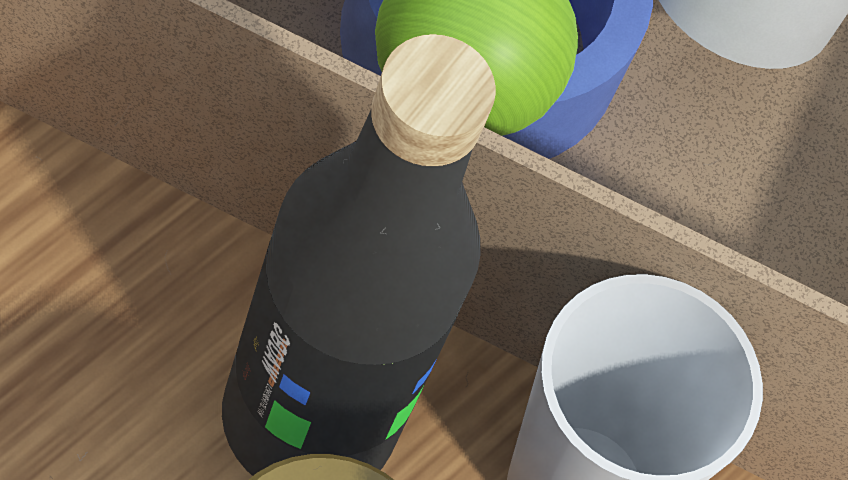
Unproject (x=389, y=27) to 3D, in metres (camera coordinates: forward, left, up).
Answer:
(0.865, 0.011, 0.068)

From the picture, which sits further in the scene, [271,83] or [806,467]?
[806,467]

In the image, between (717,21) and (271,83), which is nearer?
(271,83)

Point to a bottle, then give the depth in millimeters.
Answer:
(365, 270), 754 millimeters

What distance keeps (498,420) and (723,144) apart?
5.51 inches

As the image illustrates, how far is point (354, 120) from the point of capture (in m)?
0.844

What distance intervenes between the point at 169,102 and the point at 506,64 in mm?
115

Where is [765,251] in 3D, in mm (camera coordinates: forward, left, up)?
(961, -121, -4)

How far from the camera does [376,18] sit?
3.011ft

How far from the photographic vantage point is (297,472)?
2.530 ft

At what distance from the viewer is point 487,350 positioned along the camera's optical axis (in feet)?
3.045

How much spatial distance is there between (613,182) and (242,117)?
15.6 centimetres

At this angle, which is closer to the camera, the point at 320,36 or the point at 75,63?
the point at 75,63

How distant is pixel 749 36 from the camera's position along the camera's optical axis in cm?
92.2

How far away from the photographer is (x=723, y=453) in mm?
823

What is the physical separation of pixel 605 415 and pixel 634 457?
1.9 centimetres

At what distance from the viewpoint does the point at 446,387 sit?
0.919 metres

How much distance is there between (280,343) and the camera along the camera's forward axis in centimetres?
80.5
